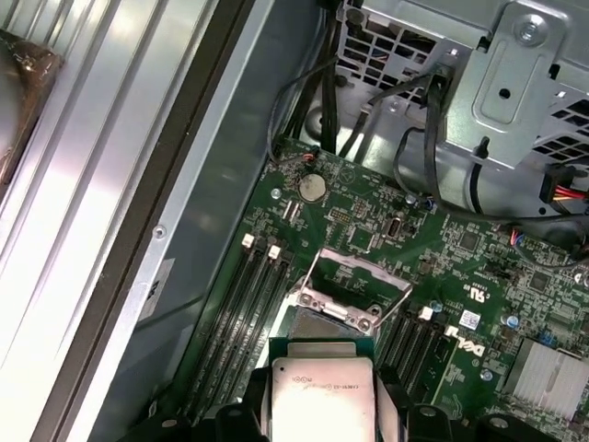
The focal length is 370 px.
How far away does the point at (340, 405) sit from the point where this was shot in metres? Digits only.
0.15
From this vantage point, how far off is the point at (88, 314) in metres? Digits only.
0.13
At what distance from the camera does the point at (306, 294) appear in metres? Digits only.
0.27
